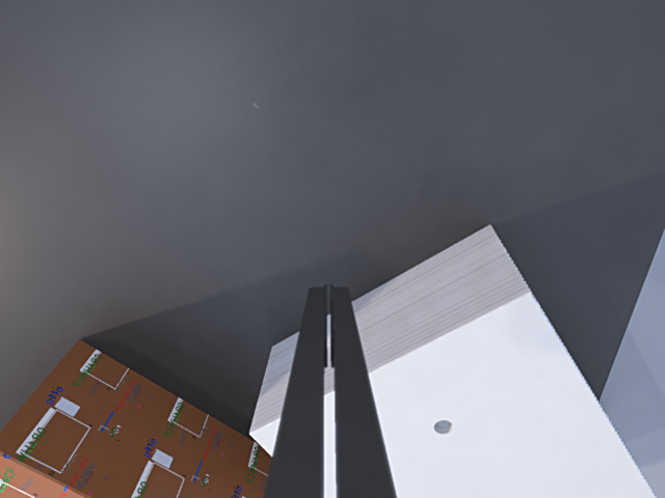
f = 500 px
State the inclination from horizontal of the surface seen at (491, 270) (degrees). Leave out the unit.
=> 90
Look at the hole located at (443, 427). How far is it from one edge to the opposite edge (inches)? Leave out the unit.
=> 0.3
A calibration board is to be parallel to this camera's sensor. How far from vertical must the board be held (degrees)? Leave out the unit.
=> 64
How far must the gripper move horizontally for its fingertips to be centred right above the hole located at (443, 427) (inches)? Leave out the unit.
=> 3.5
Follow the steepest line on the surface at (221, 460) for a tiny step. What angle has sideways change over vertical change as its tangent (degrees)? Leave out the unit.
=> 0
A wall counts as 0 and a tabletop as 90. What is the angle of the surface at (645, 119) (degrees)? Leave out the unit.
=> 90
